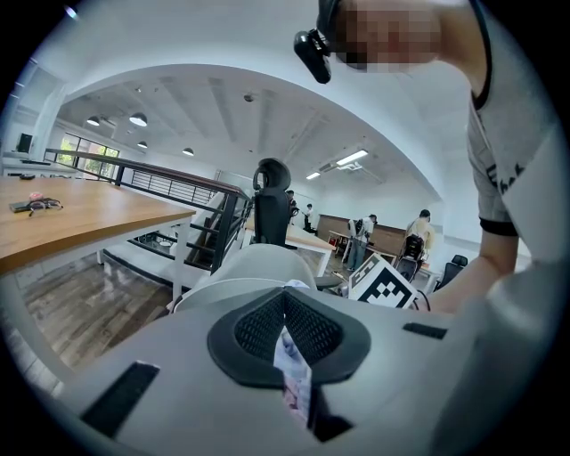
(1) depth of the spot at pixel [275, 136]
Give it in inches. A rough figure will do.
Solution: 171 inches.
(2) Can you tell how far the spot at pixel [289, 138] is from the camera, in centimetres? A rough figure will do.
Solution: 425 centimetres.
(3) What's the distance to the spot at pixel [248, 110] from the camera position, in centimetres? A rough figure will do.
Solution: 323 centimetres.
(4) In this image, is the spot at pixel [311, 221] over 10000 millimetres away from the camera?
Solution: No.
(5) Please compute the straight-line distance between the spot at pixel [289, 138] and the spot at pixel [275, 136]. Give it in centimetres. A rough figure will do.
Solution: 51 centimetres.
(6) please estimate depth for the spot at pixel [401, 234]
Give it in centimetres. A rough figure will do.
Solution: 279 centimetres.
